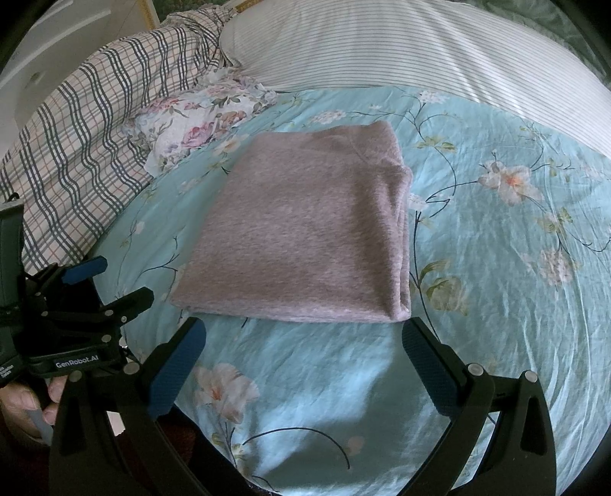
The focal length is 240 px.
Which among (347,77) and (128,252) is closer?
(128,252)

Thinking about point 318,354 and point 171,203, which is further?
point 171,203

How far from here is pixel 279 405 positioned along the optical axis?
15.1 cm

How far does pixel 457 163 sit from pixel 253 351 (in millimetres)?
350

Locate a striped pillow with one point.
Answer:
[401, 50]

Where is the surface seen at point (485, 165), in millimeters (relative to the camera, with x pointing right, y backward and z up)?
(267, -250, 132)

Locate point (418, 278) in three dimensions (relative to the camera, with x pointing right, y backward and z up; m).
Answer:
(0.102, -0.190, -0.021)

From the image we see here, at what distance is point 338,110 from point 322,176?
11.40 inches

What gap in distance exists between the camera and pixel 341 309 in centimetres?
16.7

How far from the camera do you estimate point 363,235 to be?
0.188 meters

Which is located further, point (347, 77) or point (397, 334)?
point (347, 77)

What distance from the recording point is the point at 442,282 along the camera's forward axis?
0.178m

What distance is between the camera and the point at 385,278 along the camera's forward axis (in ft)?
0.540

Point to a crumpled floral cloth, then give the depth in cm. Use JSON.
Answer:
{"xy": [202, 118], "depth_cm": 51.2}

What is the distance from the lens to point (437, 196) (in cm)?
24.7

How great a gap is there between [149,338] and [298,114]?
0.507 meters

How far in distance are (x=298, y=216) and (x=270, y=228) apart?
28 mm

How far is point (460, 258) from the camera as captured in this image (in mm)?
186

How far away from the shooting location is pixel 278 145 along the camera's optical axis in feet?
1.032
